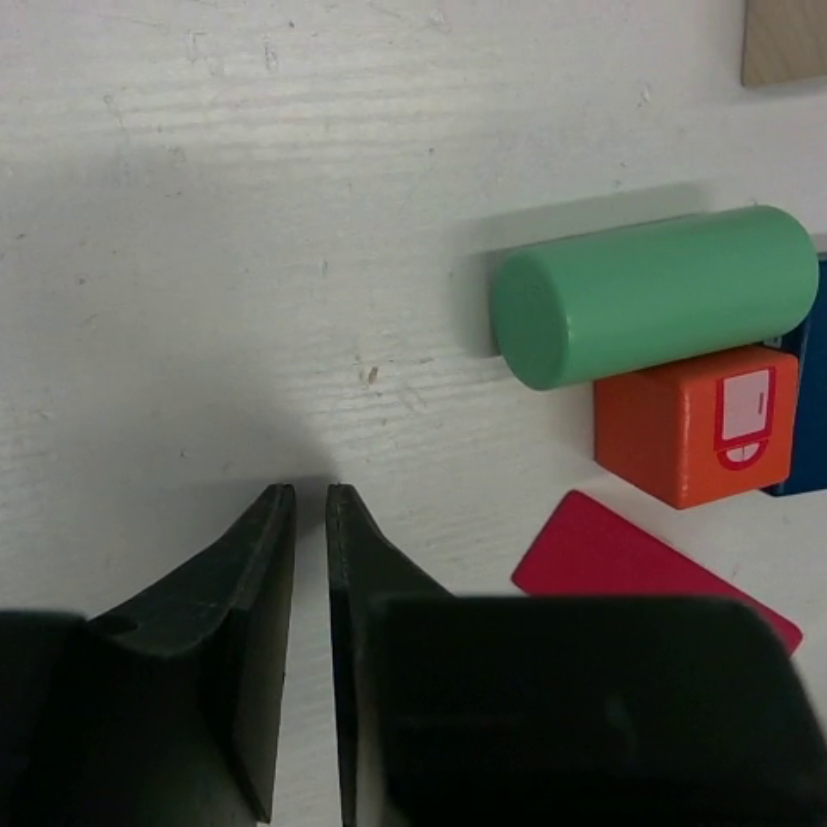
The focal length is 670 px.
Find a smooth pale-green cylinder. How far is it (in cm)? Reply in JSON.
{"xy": [612, 302], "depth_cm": 12.7}
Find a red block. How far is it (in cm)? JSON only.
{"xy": [590, 552], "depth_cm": 18.8}
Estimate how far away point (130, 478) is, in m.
0.143
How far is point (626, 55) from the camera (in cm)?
14.5
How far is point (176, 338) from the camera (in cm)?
13.6
